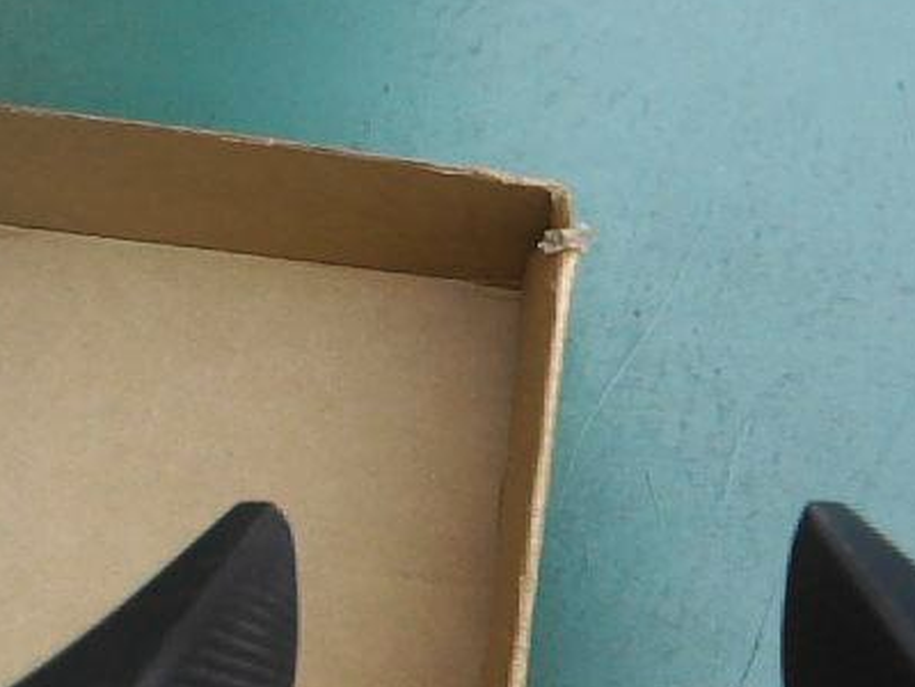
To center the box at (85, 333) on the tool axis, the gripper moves 14.0 cm left and 6.7 cm down.
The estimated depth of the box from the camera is 35.7 cm.
